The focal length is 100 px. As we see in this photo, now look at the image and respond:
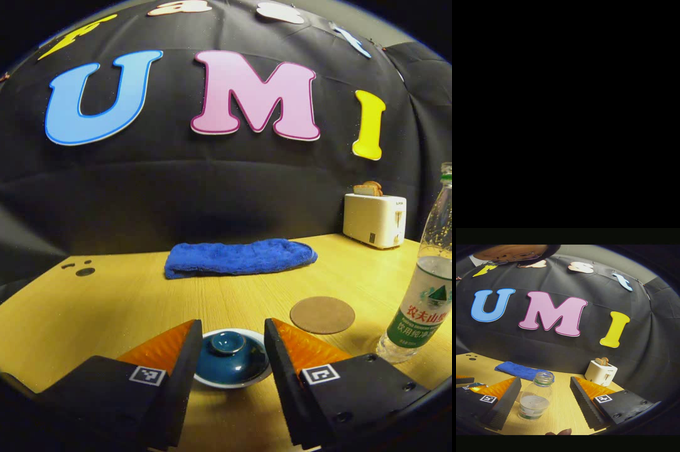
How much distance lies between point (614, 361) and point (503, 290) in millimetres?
1127

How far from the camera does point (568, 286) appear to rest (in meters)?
0.680

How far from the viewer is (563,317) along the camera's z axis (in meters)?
0.703

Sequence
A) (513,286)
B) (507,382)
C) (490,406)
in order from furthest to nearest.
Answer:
(513,286) → (507,382) → (490,406)

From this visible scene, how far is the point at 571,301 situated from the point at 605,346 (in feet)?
1.528

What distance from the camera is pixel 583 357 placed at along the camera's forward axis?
2.586 feet

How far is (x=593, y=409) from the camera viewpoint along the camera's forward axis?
67mm

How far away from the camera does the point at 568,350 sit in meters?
0.754

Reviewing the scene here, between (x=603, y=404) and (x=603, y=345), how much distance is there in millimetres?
774

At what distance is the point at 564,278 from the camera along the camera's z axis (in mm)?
665

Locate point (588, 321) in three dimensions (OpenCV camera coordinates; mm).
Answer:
(155, -153, 743)

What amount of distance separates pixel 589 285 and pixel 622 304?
349 millimetres

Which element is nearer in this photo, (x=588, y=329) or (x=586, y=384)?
(x=586, y=384)

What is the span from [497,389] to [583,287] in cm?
84.6

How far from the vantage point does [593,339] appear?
773 millimetres

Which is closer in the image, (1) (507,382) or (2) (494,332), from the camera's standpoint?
(1) (507,382)

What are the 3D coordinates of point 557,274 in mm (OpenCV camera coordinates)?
(-36, -579, 650)

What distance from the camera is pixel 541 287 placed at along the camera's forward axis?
0.644 meters

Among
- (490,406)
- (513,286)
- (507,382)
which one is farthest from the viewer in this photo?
(513,286)

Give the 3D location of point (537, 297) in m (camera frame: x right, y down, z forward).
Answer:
(-0.197, -0.345, 0.644)

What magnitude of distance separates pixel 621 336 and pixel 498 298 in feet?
3.364

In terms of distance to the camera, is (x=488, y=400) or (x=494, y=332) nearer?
(x=488, y=400)

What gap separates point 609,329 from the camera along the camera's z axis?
788 mm
